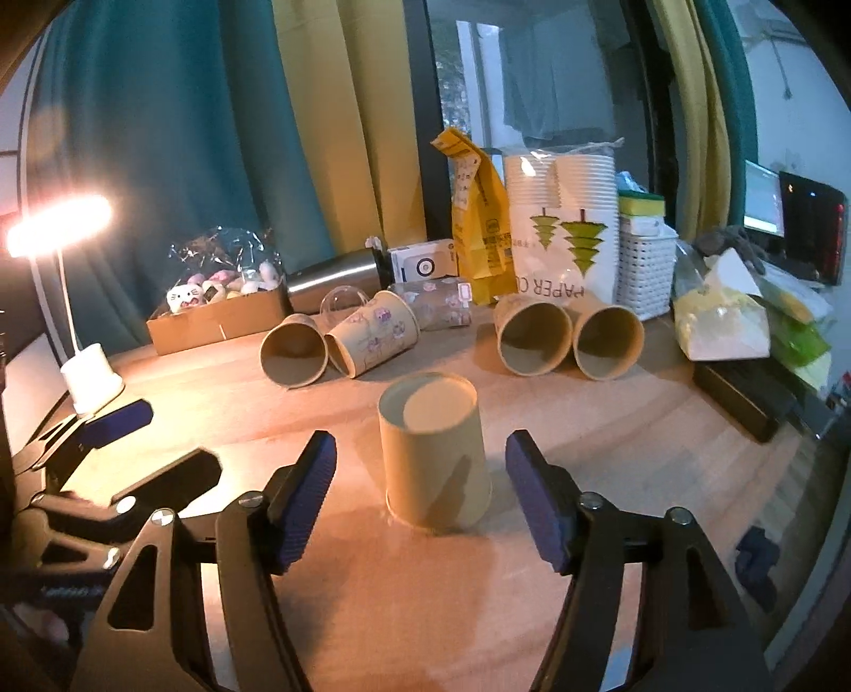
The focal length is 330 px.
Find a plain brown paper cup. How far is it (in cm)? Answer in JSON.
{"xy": [432, 445], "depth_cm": 14.7}
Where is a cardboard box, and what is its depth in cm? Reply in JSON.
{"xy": [252, 313], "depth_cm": 46.1}
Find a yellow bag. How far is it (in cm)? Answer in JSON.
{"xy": [480, 200], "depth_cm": 42.3}
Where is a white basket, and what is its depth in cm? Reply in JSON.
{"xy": [645, 270], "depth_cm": 32.1}
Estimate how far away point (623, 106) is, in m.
0.784
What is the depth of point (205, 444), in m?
0.254
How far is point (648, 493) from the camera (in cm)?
16.2
